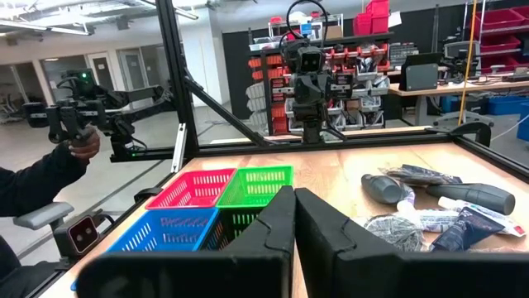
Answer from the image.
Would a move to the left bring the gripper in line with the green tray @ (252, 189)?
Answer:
Yes.
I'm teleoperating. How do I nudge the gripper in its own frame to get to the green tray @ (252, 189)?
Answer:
Left by 3.9 cm, down by 20.2 cm and forward by 36.9 cm.
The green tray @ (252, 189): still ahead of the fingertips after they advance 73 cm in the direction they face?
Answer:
No.
